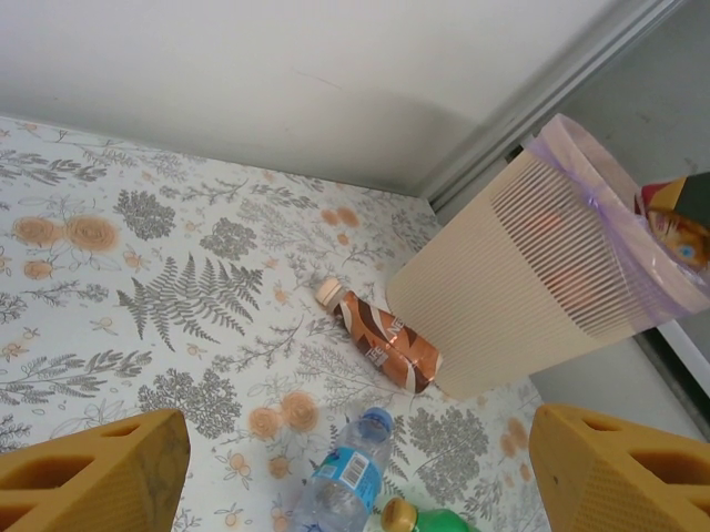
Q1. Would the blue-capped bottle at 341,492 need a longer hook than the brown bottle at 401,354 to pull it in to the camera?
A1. no

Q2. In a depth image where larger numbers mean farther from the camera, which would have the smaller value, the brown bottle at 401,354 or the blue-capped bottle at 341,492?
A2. the blue-capped bottle

